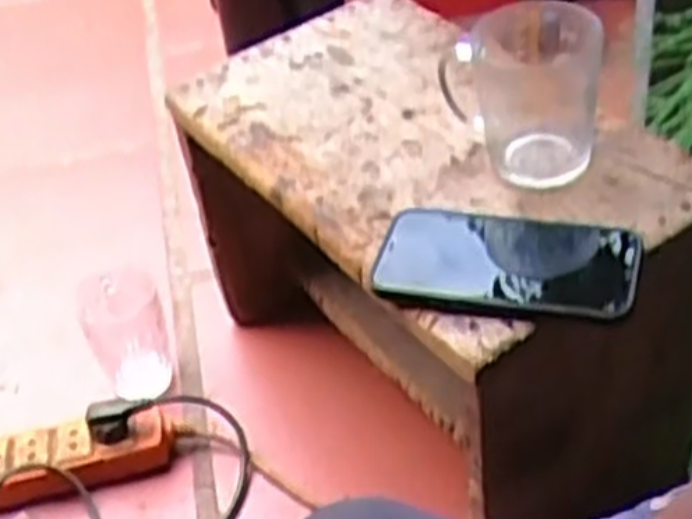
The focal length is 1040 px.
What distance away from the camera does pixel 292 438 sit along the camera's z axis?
958 millimetres

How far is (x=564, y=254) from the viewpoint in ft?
2.385

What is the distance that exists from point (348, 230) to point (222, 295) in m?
0.328

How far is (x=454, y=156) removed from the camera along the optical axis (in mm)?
733

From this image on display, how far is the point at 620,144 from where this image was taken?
2.356ft

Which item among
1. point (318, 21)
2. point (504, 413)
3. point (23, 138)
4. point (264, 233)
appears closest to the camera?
point (504, 413)

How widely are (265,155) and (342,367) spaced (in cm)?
26.1

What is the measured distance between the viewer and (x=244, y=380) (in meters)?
0.975

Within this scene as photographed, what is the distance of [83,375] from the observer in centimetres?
100.2

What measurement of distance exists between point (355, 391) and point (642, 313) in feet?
1.107

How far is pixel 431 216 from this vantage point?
666mm

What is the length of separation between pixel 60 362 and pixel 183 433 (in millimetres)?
173

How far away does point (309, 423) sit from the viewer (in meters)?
0.955

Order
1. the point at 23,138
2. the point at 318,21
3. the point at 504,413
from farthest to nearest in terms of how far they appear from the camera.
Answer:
the point at 23,138 → the point at 318,21 → the point at 504,413

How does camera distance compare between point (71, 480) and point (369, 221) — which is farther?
point (71, 480)

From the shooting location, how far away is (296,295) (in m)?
0.988

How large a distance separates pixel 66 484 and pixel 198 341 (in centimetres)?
19.2

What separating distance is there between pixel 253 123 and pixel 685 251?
32.4cm

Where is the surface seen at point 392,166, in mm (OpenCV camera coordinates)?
(33, -65, 730)

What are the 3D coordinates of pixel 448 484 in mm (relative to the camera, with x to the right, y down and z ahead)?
(87, 190, 879)

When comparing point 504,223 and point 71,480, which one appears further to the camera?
point 71,480

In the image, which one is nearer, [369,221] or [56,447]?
[369,221]

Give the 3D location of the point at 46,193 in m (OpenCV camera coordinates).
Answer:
(-0.341, -0.076, 1.186)
